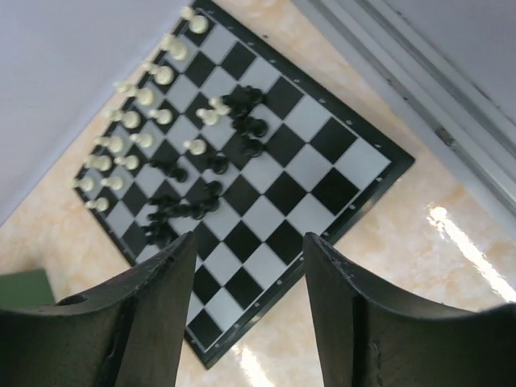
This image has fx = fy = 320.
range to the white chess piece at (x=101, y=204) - 37.3 centimeters.
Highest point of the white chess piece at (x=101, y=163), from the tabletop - 2.2 centimeters.
